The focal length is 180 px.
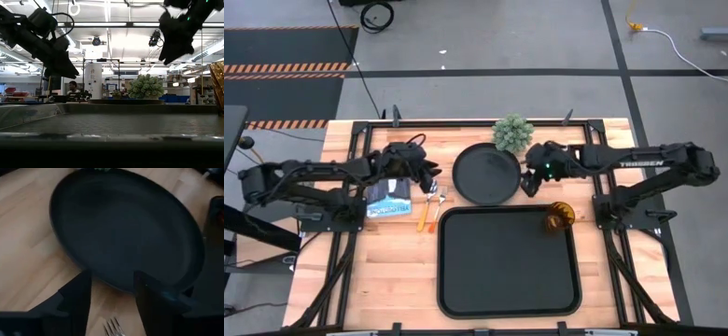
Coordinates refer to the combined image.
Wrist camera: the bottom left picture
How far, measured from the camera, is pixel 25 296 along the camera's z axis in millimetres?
191

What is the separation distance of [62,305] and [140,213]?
290 mm

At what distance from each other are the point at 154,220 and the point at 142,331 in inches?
7.70

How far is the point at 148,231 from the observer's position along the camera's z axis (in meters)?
0.311

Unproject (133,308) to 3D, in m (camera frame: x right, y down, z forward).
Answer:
(0.027, 0.072, 0.231)

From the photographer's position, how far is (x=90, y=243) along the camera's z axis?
25.3cm

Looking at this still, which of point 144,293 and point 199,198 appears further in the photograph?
point 199,198

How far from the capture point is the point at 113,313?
0.217 m

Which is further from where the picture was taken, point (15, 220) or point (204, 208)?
point (204, 208)

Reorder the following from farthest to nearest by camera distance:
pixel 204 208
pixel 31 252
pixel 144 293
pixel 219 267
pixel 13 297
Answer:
1. pixel 204 208
2. pixel 219 267
3. pixel 31 252
4. pixel 13 297
5. pixel 144 293

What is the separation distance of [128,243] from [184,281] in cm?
9.7

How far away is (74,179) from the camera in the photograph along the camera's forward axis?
0.285 m

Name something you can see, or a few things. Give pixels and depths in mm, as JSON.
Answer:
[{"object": "plate", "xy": [125, 231], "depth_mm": 292}]

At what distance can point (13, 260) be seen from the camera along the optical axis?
0.678 ft

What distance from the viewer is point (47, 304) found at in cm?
6.3

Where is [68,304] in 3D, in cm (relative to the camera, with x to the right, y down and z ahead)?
(-1.6, 1.9, 6.3)

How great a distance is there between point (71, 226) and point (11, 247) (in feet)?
0.279

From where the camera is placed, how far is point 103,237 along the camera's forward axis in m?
0.268
